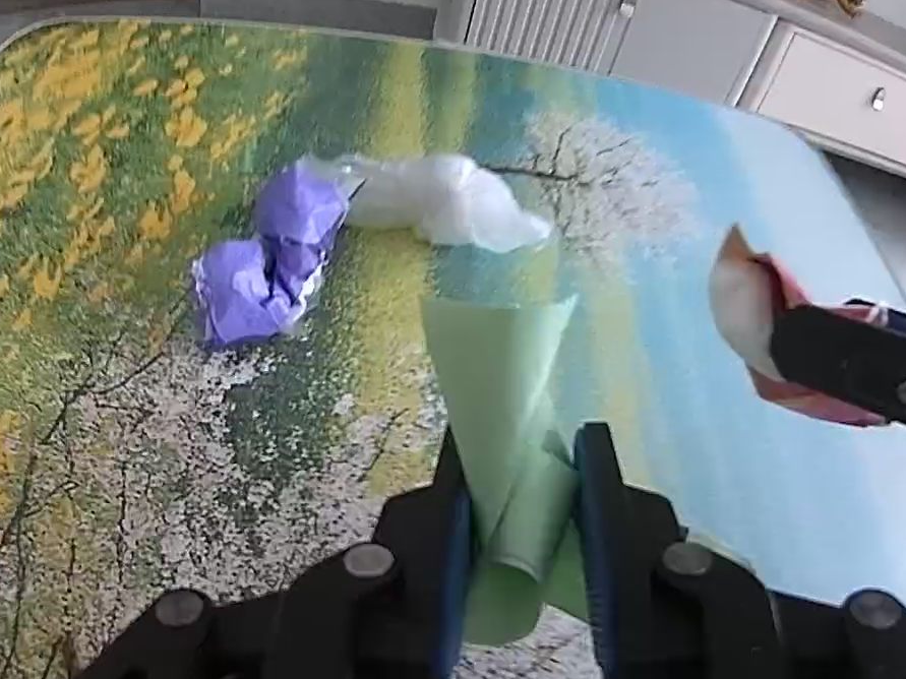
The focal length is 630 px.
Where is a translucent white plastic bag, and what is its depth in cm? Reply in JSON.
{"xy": [443, 195], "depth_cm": 23.6}
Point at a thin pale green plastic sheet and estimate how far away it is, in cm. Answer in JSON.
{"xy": [494, 356], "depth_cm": 9.9}
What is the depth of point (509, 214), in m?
0.235
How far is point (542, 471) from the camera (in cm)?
10.5
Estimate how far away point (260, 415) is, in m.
0.185
